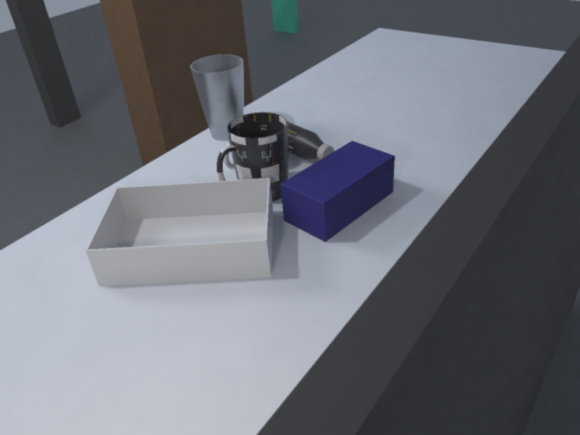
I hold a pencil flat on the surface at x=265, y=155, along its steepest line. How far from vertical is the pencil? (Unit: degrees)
about 2°
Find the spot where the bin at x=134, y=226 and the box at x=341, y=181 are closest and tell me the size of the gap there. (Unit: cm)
about 1.7cm
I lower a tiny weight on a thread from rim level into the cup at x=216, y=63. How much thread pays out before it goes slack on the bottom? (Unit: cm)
about 14.1cm
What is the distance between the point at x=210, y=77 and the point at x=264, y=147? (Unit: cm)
about 24.5cm
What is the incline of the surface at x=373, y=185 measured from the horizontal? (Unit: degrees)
about 90°
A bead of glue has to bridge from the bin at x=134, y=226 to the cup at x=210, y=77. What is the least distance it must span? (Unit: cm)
about 24.5cm
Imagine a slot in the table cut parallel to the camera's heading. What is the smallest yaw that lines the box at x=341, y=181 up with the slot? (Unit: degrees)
about 47°
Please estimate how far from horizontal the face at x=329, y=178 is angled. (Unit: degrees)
about 0°
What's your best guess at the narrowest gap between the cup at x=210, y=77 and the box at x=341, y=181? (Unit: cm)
about 25.9cm
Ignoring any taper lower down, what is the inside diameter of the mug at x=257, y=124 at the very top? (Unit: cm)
about 9.0cm
